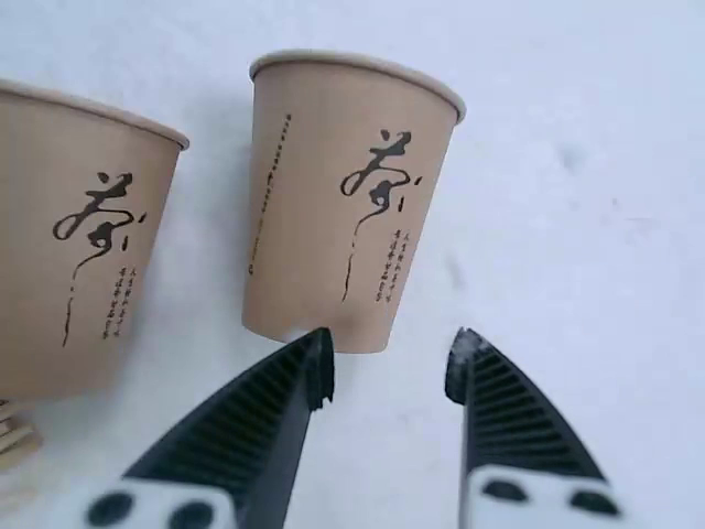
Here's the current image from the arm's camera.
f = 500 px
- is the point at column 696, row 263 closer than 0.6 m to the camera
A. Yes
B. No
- A
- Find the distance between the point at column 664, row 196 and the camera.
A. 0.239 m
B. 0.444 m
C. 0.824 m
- A
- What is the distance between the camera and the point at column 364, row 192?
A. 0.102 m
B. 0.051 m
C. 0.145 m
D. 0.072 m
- C
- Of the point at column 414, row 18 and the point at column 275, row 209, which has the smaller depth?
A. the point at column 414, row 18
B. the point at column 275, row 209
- B
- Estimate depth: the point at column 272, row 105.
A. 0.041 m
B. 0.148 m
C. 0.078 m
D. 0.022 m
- B
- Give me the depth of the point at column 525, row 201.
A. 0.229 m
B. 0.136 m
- A
